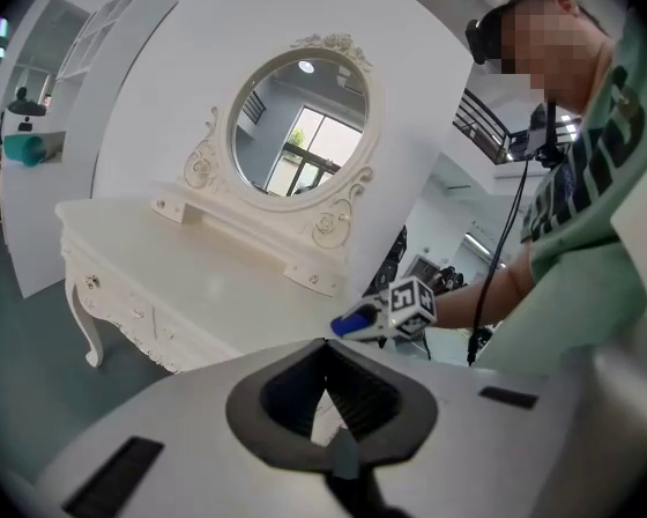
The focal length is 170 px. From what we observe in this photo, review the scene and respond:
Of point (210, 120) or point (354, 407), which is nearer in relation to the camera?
point (354, 407)

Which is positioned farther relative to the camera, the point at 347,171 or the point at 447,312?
the point at 347,171

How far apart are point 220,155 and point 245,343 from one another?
23.82 inches

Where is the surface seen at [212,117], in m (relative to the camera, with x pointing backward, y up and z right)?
(-0.458, 0.510, -0.404)

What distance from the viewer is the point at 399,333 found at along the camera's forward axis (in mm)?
296

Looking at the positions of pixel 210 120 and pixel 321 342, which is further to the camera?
pixel 210 120

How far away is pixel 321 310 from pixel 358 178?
1.393 ft

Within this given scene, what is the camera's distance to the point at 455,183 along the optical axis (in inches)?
98.54

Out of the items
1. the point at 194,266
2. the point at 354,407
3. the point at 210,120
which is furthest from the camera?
the point at 210,120

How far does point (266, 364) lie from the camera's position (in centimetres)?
7.4

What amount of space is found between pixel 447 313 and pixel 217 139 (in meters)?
0.83

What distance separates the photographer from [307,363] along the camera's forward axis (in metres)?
0.09

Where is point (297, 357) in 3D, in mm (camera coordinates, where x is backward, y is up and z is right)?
(-82, -50, -13)

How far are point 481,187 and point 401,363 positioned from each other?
312.0cm

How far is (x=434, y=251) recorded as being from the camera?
3452mm

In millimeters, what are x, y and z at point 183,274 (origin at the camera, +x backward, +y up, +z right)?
(-310, -35, -295)

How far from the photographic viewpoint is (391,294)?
32.8 centimetres

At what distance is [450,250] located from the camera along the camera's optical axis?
345.0 centimetres

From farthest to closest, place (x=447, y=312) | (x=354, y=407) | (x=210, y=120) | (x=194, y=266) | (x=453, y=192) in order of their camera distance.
(x=453, y=192), (x=210, y=120), (x=194, y=266), (x=447, y=312), (x=354, y=407)

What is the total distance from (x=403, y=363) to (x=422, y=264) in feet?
12.70

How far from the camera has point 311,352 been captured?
0.09 m

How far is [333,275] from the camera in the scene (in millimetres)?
513

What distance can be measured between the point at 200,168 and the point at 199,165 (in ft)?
0.03
